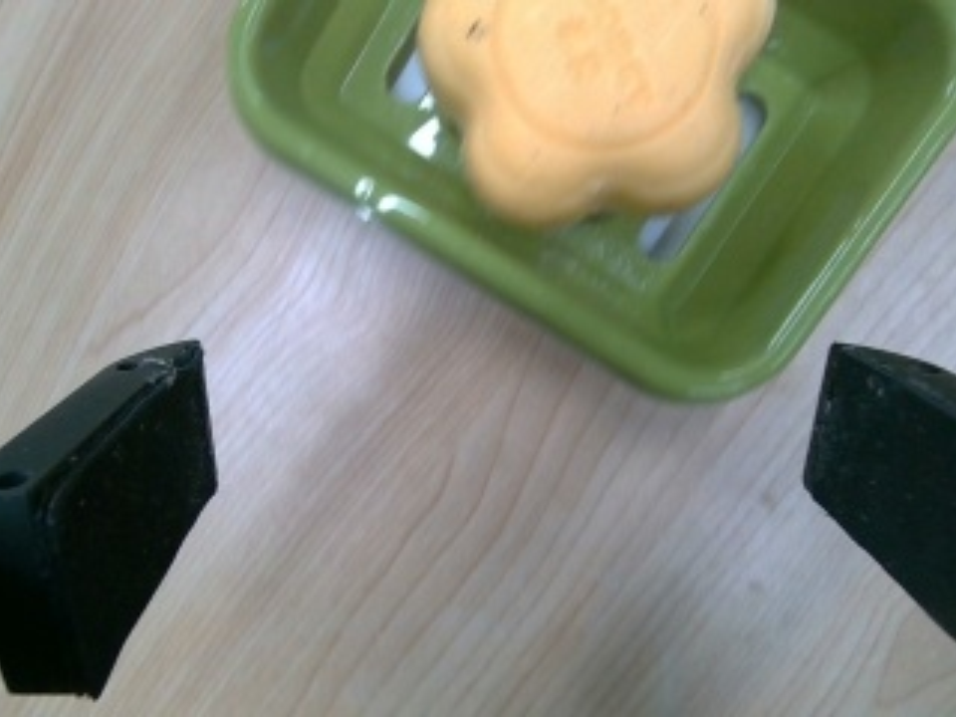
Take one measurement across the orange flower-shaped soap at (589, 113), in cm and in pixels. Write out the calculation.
Real size ≈ 5.0 cm
Endpoints: (449, 113), (739, 113)
Size in the image = 739 − 449 = 290 px
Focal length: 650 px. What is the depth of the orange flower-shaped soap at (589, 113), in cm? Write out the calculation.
Depth = focal length × real size ÷ size in the image = 650 × 5.0 ÷ 290 = 11.2 cm
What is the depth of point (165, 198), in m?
0.167
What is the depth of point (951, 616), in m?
0.072
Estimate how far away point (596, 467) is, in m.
0.166
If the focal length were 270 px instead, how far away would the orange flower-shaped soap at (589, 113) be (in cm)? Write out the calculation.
Depth = focal length × real size ÷ size in the image = 270 × 5.0 ÷ 290 = 4.7 cm
